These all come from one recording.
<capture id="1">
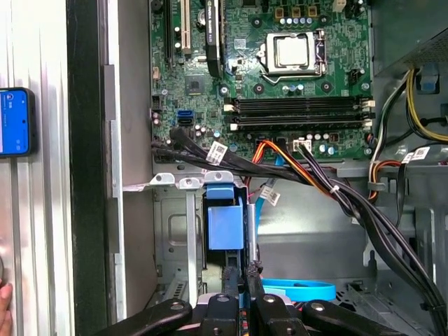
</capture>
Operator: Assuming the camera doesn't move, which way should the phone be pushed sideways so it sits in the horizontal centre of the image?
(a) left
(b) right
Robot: (b) right
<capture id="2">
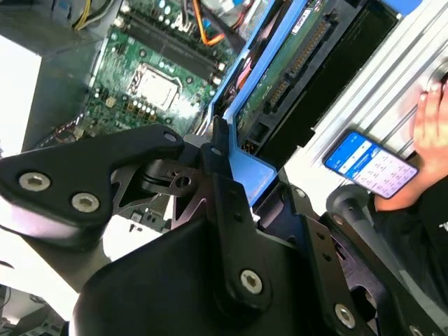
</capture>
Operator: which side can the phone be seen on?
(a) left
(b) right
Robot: (b) right
